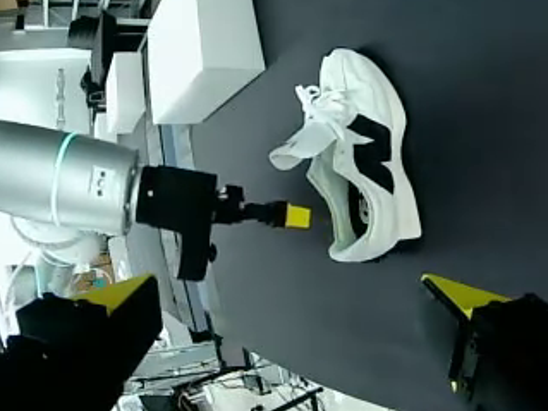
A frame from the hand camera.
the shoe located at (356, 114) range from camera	43.9 cm
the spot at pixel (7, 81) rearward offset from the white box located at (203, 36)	304.0 cm
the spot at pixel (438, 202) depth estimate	42.5 cm
